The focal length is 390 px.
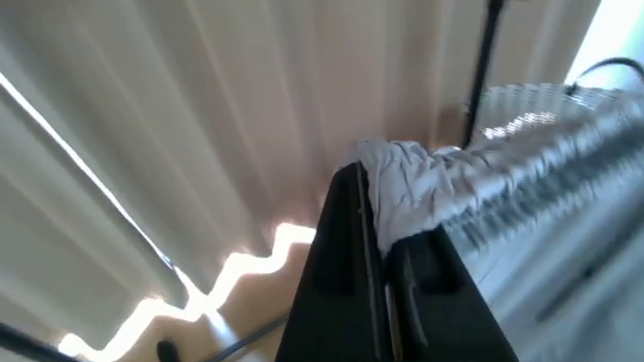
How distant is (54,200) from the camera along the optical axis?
0.760 metres

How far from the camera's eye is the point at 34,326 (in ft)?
3.109

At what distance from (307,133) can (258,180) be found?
16.7 cm

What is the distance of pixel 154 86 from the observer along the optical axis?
716 millimetres

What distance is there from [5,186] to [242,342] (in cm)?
60.8

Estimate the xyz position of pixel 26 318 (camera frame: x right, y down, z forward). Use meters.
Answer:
(-0.683, 0.320, 0.923)

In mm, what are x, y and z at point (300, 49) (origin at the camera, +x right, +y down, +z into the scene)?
(-43, -264, 797)

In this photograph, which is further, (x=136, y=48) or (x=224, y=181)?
(x=224, y=181)

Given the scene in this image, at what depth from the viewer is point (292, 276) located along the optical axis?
111.4 centimetres

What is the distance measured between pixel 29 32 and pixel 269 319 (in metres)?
0.780

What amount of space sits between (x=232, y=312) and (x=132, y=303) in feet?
0.834

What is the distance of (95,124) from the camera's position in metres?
0.701

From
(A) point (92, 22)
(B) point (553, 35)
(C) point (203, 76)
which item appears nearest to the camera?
(A) point (92, 22)

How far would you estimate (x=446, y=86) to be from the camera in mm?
1044

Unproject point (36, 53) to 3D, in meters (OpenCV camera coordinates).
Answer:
(-0.419, -0.188, 0.598)

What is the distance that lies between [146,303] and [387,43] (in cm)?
90.0

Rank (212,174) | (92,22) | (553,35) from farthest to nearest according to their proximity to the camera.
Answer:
1. (553,35)
2. (212,174)
3. (92,22)

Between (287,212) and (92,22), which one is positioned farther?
(287,212)

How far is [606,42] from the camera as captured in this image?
1121 millimetres

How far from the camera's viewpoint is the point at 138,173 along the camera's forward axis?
2.625ft

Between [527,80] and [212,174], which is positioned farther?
[527,80]

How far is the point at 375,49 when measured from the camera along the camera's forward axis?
874 mm

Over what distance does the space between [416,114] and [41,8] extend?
2.729 feet
